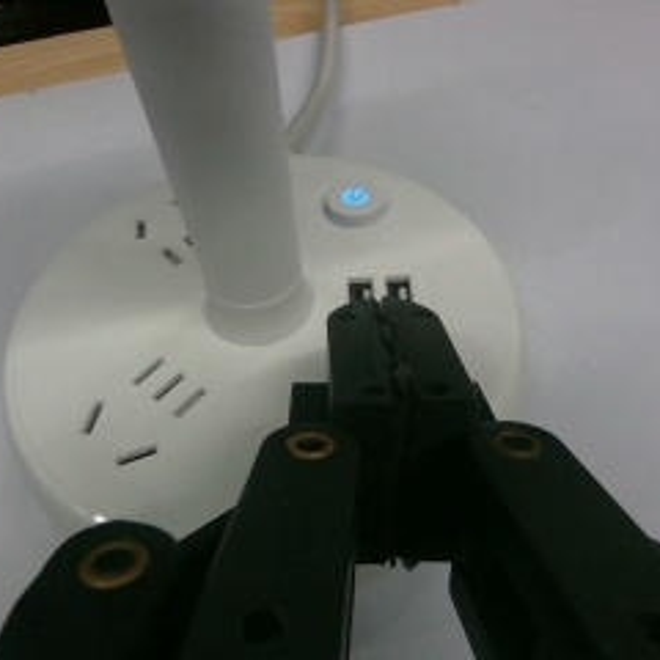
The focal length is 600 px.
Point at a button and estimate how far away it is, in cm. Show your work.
Position in the image: (356, 199)
Opposite edges: (325, 204), (386, 204)
Span in pixels = 386 - 325 = 61 px
True span ~ 1.5 cm
Distance from the camera = focal length * true span / span in pixels = 600 * 1.5 / 61 = 14.8 cm
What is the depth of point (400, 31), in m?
0.276
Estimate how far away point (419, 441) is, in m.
0.078
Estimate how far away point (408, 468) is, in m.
0.079
